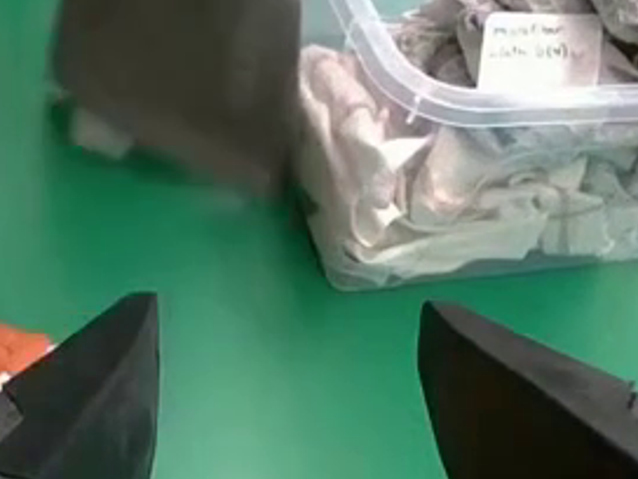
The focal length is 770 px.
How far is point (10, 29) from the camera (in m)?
0.472
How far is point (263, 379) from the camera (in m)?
0.343
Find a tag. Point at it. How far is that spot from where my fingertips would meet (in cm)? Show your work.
Where the fingertips would meet: pixel (298, 325), depth ~ 10.9 cm
Tag: pixel (538, 55), depth ~ 26.4 cm
Ahead = object depth - fingertip depth = 26.4 - 10.9 = 15.5 cm
Right of the fingertips ~ 9.9 cm
Down from the fingertips ~ -6.7 cm
Straight-line distance = sqrt(ahead**2 + right**2 + down**2) = sqrt(15.5**2 + 9.9**2 + (-6.7)**2) = 19.6 cm
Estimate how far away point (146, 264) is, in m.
0.373
